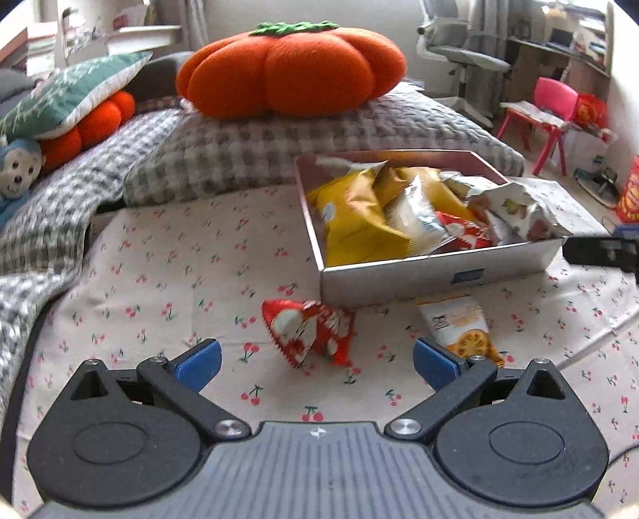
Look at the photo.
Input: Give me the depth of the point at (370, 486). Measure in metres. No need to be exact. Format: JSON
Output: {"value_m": 0.04}
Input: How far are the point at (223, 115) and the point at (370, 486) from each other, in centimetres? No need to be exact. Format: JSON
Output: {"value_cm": 42}
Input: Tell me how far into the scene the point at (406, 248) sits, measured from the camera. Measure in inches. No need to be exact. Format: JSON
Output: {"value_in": 8}
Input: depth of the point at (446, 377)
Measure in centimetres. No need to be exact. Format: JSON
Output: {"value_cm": 10}
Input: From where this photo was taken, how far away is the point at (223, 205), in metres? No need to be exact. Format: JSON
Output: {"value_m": 0.35}
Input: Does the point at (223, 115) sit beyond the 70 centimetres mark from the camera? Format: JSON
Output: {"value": false}
